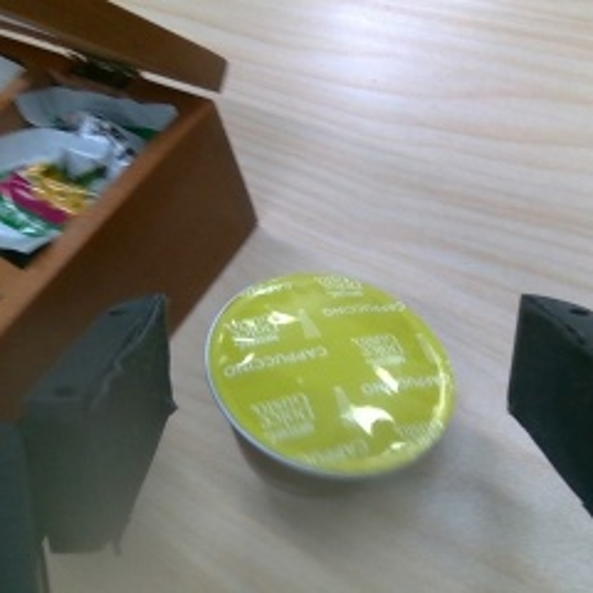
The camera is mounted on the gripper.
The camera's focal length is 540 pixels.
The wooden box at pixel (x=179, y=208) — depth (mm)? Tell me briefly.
144 mm from the camera.
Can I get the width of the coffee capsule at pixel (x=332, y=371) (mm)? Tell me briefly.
49 mm wide.
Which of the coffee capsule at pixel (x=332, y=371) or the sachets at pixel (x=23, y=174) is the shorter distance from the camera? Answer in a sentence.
It's the coffee capsule.
